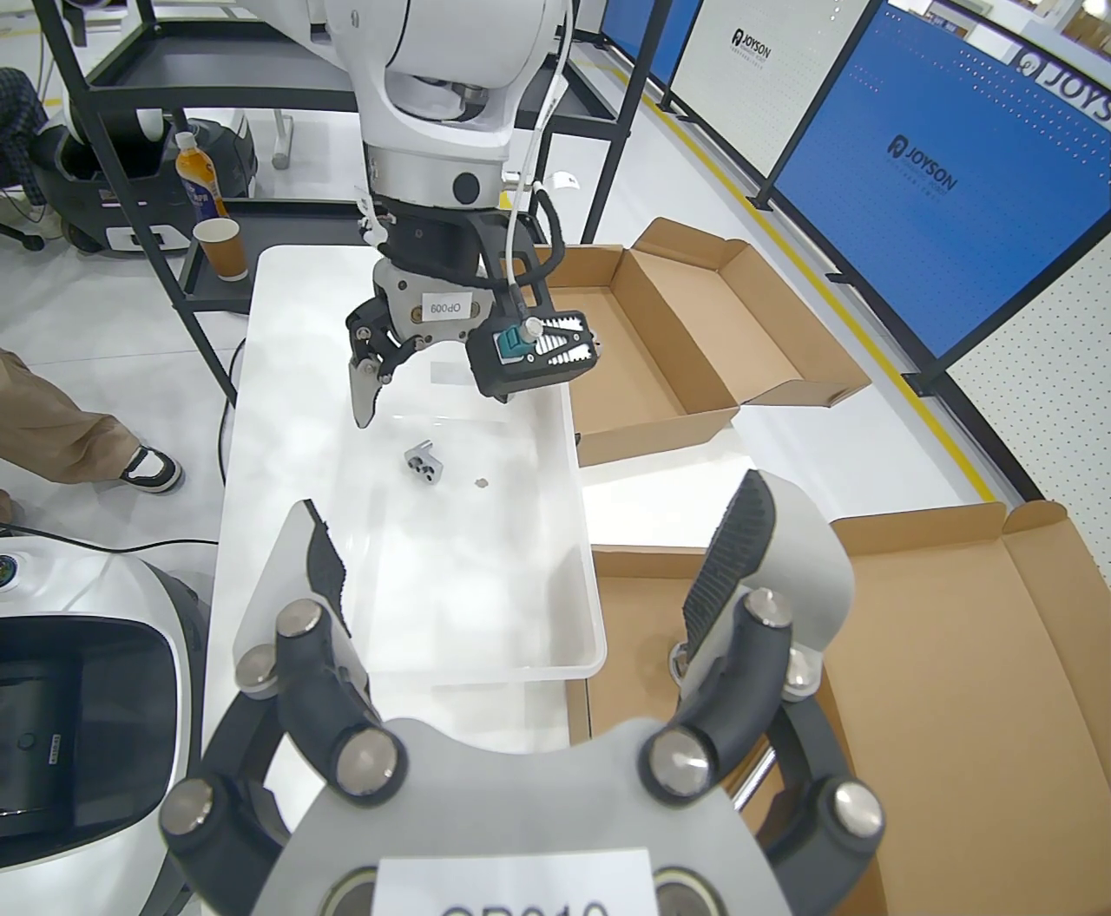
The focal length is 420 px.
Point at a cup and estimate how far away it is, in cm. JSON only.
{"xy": [221, 239], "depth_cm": 74.4}
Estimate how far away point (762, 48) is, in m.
2.09
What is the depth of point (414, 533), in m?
0.39
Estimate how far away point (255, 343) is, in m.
0.45
